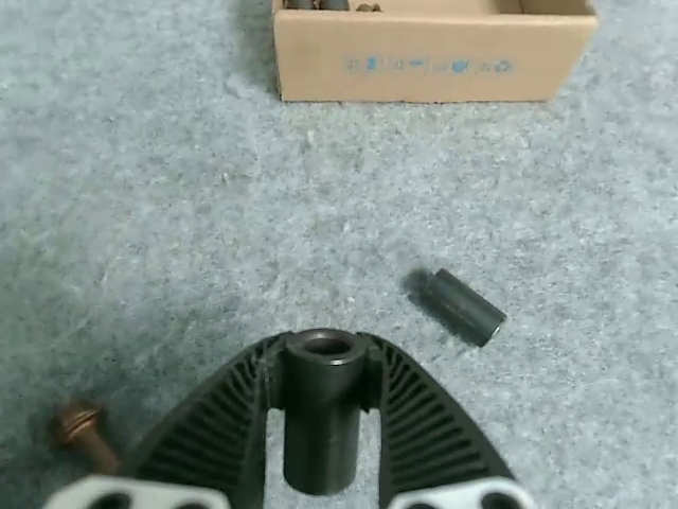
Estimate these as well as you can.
measured depth of the black sleeve @ 321,424: 11.6 centimeters
camera depth of pixel 229,381: 10.4 centimeters
distance between the black sleeve @ 321,424 and pixel 112,167: 17.7 centimeters
sensor-to-pixel 645,68 distance: 28.5 centimeters
pixel 303,297 distance from lens: 20.6 centimeters
